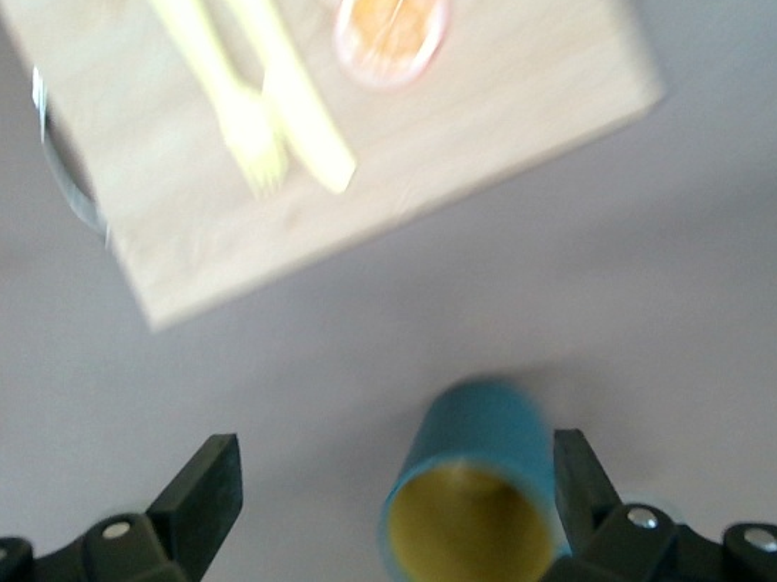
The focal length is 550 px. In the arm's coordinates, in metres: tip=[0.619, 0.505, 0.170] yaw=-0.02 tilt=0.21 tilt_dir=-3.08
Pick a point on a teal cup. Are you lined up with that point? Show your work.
Teal cup: at (467, 517)
Spot straight below the gripper: (472, 304)
Gap right in the image ≈ 0.000 m
Gap up in the image ≈ -0.122 m
Image right, in the arm's axes = (cos(yaw), sin(yaw)) = (cos(-0.02), sin(-0.02)) = (1.000, -0.020)
Image up, in the arm's axes = (-sin(yaw), cos(yaw)) = (0.020, 1.000)
Move = gap right × image right + gap up × image up = 0.000 × (1.000, -0.020) + (-0.122) × (0.020, 1.000) = (-0.002, -0.122) m
New position = tip + move = (0.619, 0.505) + (-0.002, -0.122) = (0.617, 0.383) m
Distance to move = √((-0.002)² + (-0.122)²) = 0.122 m
Lined up (within 0.02 m)? 0.122 ≥ 0.02, so no
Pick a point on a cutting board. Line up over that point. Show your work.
Cutting board: at (540, 69)
Spot straight below the gripper: (472, 304)
Gap right in the image ≈ 0.038 m
Gap up in the image ≈ 0.133 m
Image right, in the arm's axes = (cos(yaw), sin(yaw)) = (cos(-0.02), sin(-0.02)) = (1.000, -0.020)
Image up, in the arm's axes = (-sin(yaw), cos(yaw)) = (0.020, 1.000)
Move = gap right × image right + gap up × image up = 0.038 × (1.000, -0.020) + 0.133 × (0.020, 1.000) = (0.041, 0.132) m
New position = tip + move = (0.619, 0.505) + (0.041, 0.132) = (0.660, 0.637) m
Distance to move = √(0.041² + 0.132²) = 0.138 m
Lined up before moving (within 0.02 m)? 0.138 ≥ 0.02, so no
